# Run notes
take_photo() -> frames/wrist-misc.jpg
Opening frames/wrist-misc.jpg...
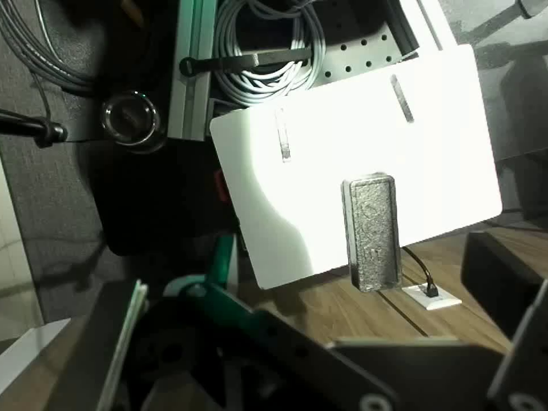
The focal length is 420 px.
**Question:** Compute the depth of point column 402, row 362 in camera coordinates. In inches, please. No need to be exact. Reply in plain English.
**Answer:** It's roughly 4 inches from the lens.

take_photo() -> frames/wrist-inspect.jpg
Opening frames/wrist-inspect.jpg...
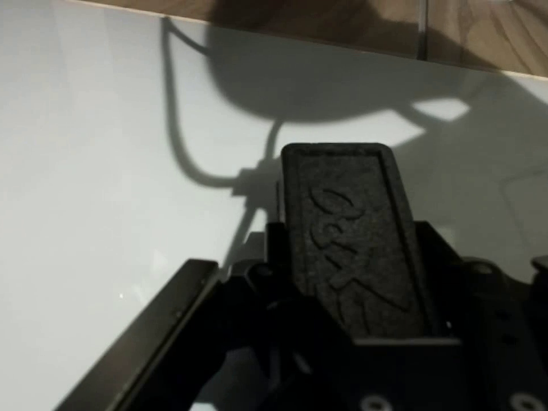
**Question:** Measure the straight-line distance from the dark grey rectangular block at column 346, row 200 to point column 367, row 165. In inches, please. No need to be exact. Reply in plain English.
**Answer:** The distance is about 1 inch.

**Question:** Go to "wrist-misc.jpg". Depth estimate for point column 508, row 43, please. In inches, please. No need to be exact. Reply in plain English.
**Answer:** Its depth is about 21 inches.

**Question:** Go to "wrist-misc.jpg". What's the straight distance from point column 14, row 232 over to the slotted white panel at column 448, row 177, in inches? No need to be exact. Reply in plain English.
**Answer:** My estimate is 52 inches.

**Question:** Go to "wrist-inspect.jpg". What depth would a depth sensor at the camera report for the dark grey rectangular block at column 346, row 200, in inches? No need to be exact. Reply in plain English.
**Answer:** 6 inches.

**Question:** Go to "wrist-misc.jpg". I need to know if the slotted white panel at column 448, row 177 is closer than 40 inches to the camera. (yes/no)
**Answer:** Yes.

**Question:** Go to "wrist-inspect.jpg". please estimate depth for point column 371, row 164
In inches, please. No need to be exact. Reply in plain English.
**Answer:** Somewhere near 7 inches.

